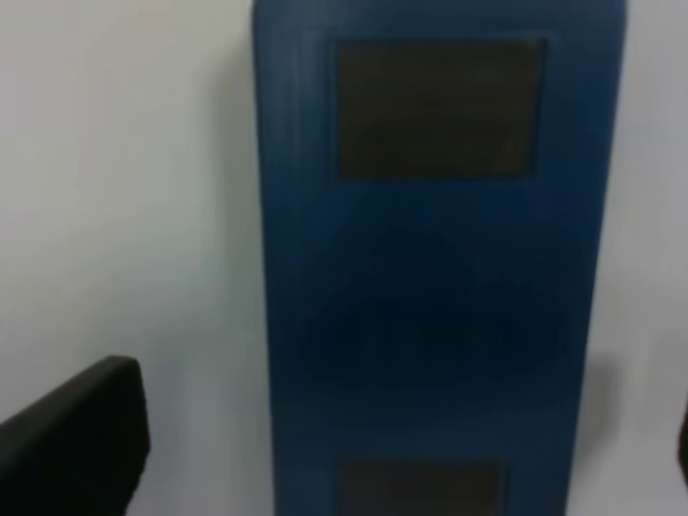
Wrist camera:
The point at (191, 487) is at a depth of 18.5 cm.
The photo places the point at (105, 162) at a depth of 16.3 cm.
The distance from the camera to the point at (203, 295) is 17.0 cm.
